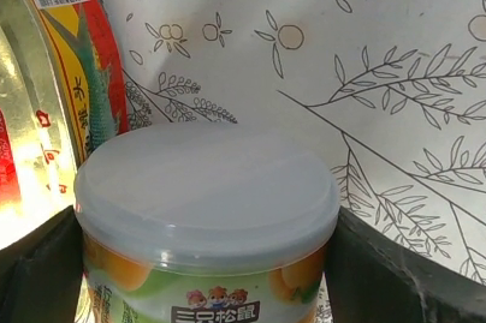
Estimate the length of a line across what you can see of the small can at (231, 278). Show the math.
Physical size ≈ 6.2 cm
Edge pixels: (87, 278), (320, 278)
Size in the image = 320 - 87 = 233 px
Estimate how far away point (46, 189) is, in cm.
15.8
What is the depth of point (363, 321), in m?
0.105
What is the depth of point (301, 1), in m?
0.148
